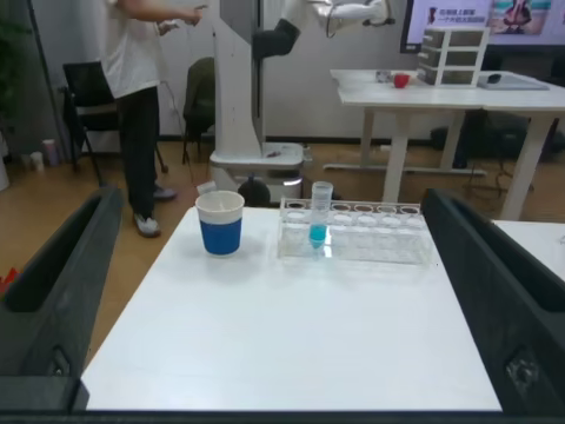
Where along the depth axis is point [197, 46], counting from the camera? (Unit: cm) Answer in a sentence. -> Seen from the camera, point [197, 46] lies at a depth of 326.8 cm.
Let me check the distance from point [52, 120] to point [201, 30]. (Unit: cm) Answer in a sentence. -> The estimated distance from point [201, 30] to point [52, 120] is 145.7 cm.
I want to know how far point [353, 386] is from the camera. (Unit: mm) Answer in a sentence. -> Measured from the camera, point [353, 386] is 418 mm away.
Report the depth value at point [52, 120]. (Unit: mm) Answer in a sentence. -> Seen from the camera, point [52, 120] lies at a depth of 2856 mm.
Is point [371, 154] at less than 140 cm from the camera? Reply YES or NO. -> NO
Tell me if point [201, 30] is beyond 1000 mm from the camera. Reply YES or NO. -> YES
